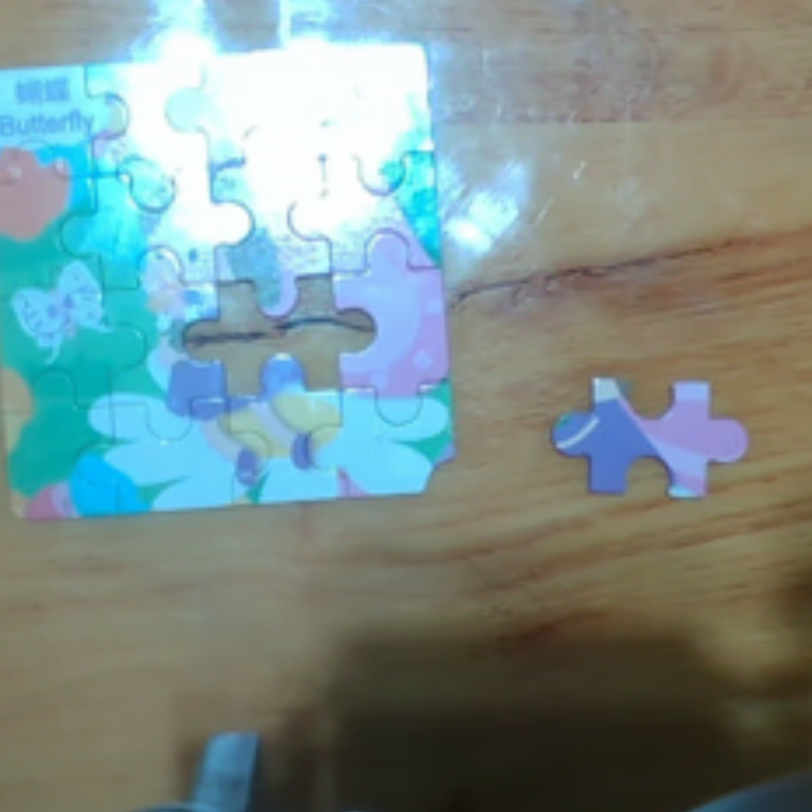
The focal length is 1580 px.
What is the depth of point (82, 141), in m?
0.42
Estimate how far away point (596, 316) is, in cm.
42.6
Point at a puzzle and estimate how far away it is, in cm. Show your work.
Position in the image: (225, 169)
Edges: (200, 61), (235, 501)
Apparent span = sqrt((235 - 200)^2 + (501 - 61)^2) = 441 px
True span: about 11.8 cm
Distance = focal length * true span / apparent span = 1580 * 11.8 / 441 = 42.3 cm
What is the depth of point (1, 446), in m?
0.42
